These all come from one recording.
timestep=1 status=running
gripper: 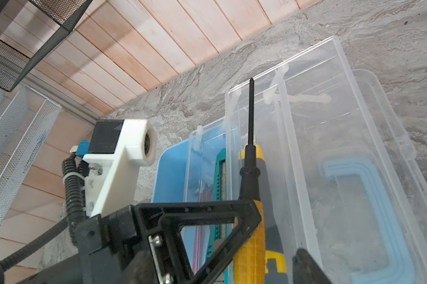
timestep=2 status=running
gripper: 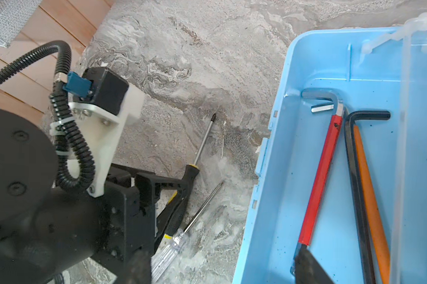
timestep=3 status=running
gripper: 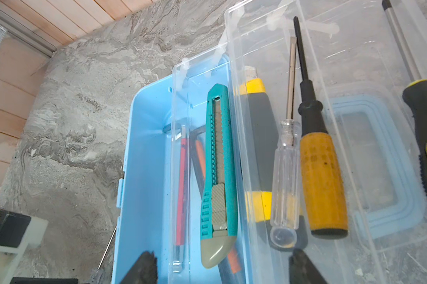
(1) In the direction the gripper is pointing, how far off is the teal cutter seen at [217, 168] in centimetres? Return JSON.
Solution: {"result_cm": 13}
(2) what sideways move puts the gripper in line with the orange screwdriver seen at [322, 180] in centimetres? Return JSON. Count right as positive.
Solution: {"right_cm": 6}
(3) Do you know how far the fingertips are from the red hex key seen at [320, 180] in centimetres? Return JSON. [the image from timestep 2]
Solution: {"result_cm": 19}
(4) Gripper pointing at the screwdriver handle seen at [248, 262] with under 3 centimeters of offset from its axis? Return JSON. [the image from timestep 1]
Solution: {"result": false}
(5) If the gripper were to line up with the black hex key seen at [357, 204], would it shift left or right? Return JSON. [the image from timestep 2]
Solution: {"result": "right"}
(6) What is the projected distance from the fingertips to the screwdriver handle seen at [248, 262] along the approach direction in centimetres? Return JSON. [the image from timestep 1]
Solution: {"result_cm": 5}
